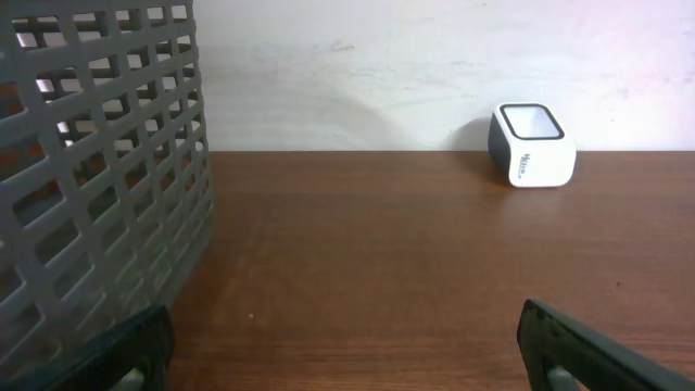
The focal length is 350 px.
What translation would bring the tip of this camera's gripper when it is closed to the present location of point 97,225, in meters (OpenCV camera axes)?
(-0.140, -0.017, 0.101)

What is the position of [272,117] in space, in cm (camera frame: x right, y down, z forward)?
(-13.2, -13.6, 61.2)

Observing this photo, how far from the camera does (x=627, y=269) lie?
1.132ft

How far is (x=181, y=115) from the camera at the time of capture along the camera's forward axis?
291 mm

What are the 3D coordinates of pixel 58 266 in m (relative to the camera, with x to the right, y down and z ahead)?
(-0.141, 0.034, 0.170)

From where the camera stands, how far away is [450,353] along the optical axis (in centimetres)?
27.2

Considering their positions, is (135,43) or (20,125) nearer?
(20,125)

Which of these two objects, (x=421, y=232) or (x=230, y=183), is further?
(x=230, y=183)

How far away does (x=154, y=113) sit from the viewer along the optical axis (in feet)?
0.81

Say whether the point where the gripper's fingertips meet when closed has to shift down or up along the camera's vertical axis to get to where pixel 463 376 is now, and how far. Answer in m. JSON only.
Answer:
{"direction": "down", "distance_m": 0.098}

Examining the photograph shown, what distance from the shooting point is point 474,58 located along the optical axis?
21.48 inches

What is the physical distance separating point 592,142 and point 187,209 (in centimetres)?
64.4

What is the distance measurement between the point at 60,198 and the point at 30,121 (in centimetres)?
5.9

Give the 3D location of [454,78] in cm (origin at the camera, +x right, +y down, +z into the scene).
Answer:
(17.1, -18.8, 56.3)

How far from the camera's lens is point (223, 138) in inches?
25.06

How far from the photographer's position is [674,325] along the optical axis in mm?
289

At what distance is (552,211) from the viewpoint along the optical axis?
0.44 m

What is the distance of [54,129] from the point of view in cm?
16.1

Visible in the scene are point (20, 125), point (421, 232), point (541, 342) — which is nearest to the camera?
point (541, 342)

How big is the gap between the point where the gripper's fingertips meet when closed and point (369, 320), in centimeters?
21.9

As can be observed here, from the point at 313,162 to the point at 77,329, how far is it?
0.42 meters

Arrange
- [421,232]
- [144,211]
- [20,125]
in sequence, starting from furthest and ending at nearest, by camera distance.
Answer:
[421,232], [144,211], [20,125]

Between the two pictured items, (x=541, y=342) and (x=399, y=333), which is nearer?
(x=541, y=342)

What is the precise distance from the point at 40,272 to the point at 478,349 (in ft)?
0.92

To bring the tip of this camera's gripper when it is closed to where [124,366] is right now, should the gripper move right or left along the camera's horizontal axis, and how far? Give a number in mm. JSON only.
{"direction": "left", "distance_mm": 47}

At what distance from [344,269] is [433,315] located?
98 millimetres

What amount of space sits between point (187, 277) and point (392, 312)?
0.20 metres
